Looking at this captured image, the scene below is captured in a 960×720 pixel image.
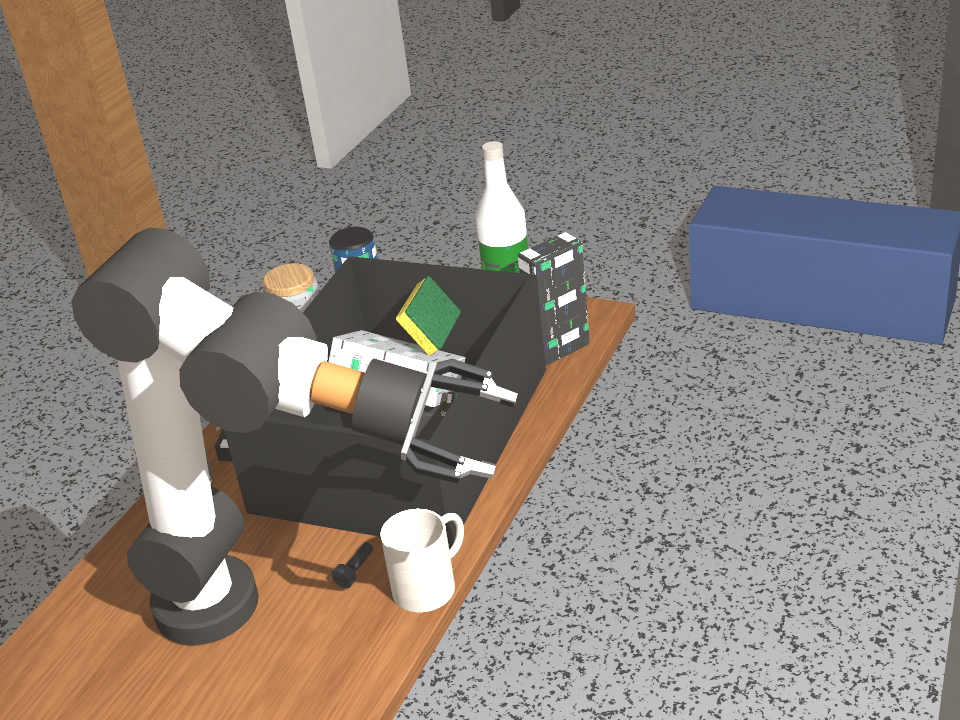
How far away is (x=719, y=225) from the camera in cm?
308.3

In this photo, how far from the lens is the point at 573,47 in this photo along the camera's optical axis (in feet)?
15.294

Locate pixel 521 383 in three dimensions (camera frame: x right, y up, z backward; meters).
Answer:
(0.059, -0.034, -1.913)

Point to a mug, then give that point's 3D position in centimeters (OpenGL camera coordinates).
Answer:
(423, 568), at (-6.7, -24.8, -159.1)

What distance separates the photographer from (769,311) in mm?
3148

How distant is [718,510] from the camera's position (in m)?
2.646

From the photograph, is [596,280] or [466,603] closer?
[466,603]

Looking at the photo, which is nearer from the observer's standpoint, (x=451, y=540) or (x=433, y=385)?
(x=433, y=385)

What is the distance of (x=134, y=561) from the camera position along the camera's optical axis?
5.187 feet

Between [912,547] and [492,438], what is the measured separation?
1.076 metres

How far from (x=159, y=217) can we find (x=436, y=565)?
2.029m

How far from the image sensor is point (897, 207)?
306.3 cm

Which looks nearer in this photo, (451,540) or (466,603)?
(451,540)

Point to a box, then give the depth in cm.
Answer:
[559,294], 197.7 cm

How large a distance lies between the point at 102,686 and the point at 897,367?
197.9cm

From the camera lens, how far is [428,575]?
1.600 meters

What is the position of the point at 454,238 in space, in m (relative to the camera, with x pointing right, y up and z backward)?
(-0.070, 0.332, -3.650)

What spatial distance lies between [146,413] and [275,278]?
24.97 inches

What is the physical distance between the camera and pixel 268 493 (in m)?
1.780
